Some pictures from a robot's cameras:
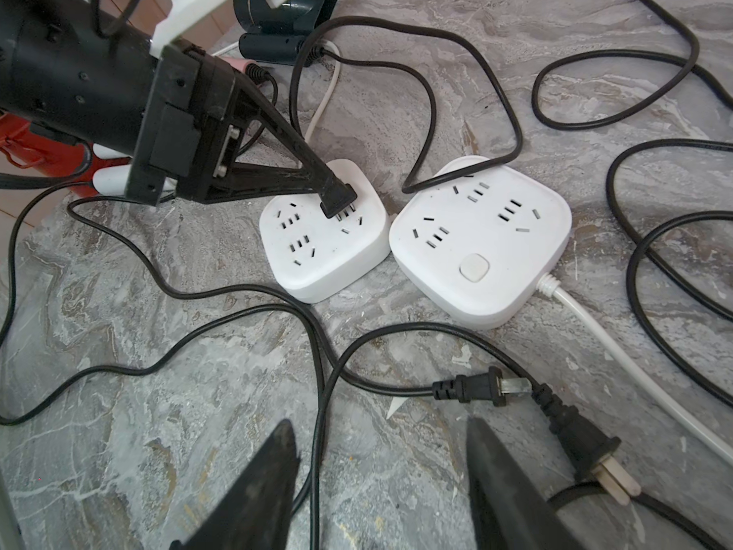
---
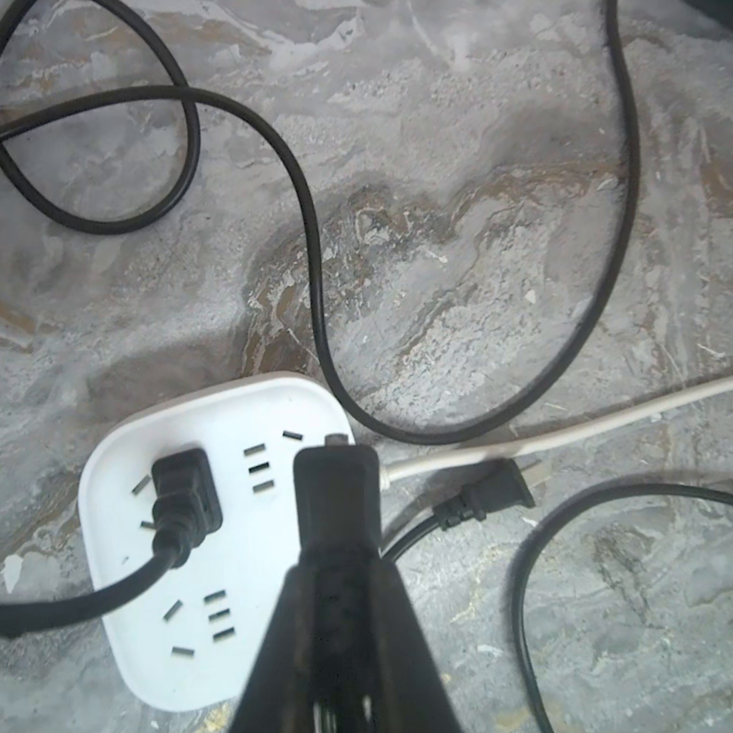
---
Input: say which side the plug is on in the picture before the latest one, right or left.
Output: right
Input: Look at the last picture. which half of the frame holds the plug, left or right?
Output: left
